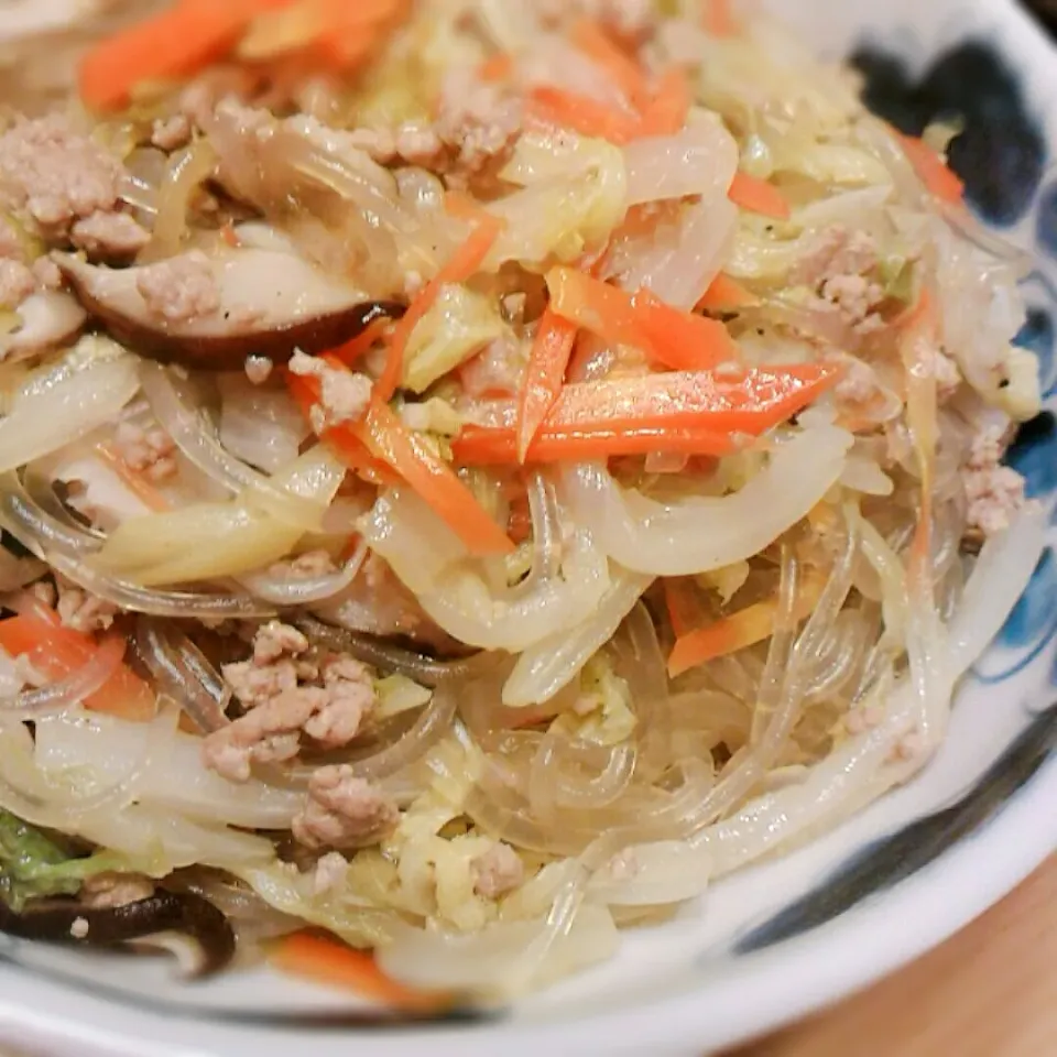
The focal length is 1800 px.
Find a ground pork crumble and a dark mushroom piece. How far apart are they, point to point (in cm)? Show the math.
Ground pork crumble: pixel (289, 703), depth: about 21.6 cm
Dark mushroom piece: pixel (242, 314), depth: about 21.5 cm
Difference in the image plane: about 4.7 cm
Depth difference = 21.6 - 21.5 = 0.1 cm
Straight-line distance = sqrt(difference in the image plane^2 + depth difference^2) = sqrt(4.7^2 + 0.1^2) = 4.7 cm
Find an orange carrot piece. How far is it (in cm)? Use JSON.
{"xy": [654, 417], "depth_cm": 21.6}
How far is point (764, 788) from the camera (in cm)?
22.9
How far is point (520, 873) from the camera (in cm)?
22.0
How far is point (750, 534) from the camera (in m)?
0.220
